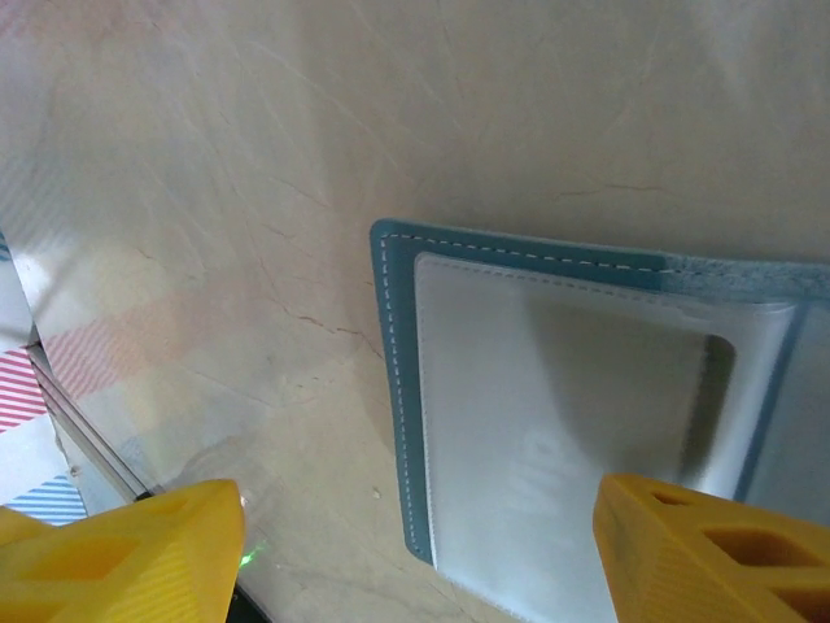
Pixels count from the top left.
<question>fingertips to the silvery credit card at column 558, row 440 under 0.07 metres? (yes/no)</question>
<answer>Yes.</answer>
